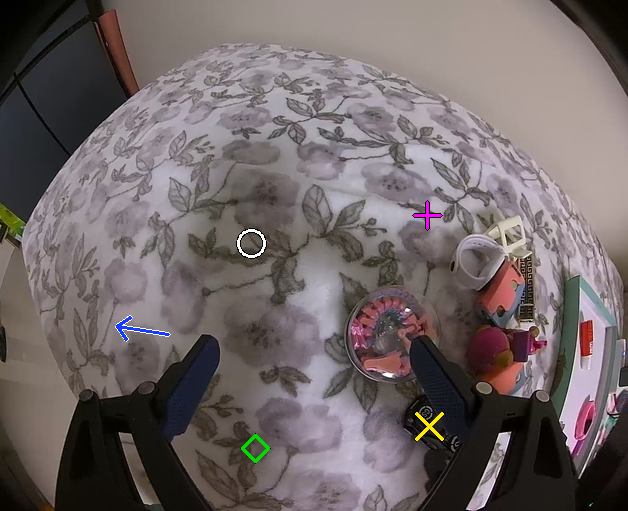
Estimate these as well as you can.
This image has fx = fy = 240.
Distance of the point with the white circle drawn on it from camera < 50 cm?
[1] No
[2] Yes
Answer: 2
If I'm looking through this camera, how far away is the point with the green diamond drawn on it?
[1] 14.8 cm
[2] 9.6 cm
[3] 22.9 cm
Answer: 1
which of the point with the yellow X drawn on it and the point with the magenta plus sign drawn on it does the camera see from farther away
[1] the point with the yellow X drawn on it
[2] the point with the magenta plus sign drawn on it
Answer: 2
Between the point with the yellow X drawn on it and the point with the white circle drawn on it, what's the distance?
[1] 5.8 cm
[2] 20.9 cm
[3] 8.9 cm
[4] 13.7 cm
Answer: 2
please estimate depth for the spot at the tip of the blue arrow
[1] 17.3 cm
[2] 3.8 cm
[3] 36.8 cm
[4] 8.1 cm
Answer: 1
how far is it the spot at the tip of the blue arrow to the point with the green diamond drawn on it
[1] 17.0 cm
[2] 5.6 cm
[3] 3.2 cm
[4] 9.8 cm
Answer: 1
